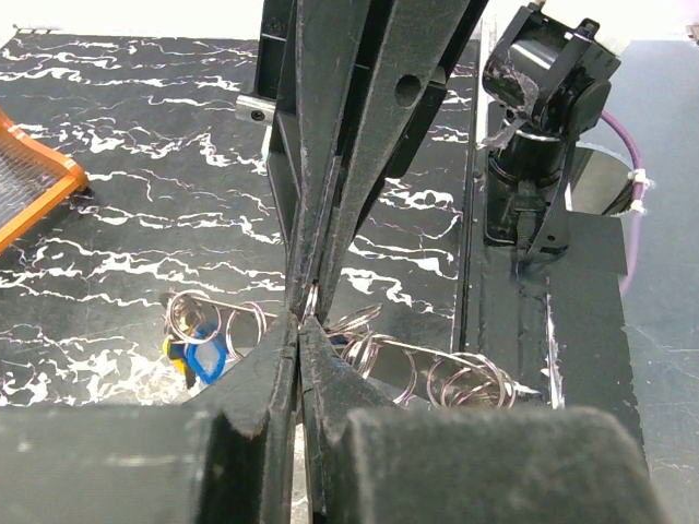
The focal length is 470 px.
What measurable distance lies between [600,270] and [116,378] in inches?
16.05

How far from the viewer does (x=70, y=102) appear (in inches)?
23.15

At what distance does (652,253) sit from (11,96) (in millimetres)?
772

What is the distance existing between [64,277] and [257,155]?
0.231 m

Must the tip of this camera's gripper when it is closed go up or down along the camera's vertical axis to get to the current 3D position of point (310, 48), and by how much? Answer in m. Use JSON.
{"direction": "up", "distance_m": 0.082}

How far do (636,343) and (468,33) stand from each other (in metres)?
0.314

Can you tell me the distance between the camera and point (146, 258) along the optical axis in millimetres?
432

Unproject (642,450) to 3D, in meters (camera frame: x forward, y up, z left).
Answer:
(0.327, -0.125, -0.193)

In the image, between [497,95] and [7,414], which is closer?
[7,414]

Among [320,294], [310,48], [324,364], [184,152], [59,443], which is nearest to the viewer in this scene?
[59,443]

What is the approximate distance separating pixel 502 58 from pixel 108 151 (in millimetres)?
426

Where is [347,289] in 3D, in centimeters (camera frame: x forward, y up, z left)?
(40.8, -2.4, 0.2)

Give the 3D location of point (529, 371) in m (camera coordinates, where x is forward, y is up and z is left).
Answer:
(0.364, -0.082, -0.133)

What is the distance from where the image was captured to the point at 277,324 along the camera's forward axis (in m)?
0.128

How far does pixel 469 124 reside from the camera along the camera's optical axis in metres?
0.531

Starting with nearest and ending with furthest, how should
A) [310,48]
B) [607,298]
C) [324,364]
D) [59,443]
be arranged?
[59,443] → [324,364] → [310,48] → [607,298]

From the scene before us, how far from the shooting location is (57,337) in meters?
0.383

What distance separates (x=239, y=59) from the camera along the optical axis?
2.054 ft

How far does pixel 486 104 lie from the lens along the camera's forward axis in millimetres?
549

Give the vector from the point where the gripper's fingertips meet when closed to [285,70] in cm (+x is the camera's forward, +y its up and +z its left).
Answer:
(1.7, 8.7, 0.6)

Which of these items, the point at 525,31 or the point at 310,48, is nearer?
the point at 310,48

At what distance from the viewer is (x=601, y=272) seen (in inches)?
16.18

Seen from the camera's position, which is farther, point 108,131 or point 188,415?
point 108,131

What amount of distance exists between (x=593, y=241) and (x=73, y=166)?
1.650 feet

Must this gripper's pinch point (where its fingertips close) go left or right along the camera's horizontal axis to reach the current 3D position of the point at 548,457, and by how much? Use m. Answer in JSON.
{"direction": "right", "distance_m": 0.030}

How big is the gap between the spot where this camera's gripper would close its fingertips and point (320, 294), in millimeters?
15

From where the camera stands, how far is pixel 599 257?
0.420 metres
